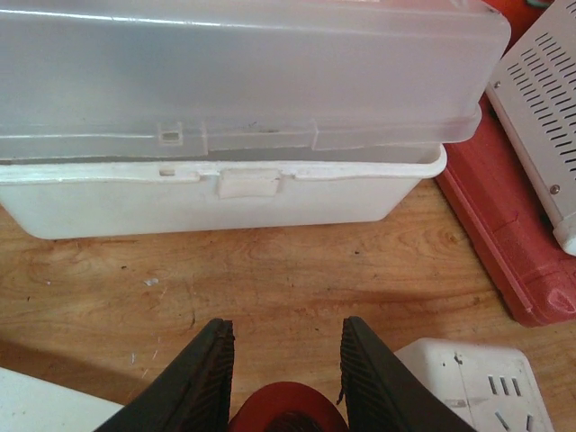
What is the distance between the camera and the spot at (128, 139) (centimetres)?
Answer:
15.2cm.
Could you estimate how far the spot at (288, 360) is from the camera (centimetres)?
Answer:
20.1cm.
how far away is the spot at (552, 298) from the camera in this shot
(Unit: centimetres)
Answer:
22.3cm.
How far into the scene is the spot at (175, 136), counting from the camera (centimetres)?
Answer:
15.6cm.
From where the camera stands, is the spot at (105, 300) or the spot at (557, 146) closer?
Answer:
The spot at (105, 300).
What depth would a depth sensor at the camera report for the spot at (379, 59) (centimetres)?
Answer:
15.7cm.
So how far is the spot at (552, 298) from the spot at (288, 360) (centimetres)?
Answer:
17.4cm.
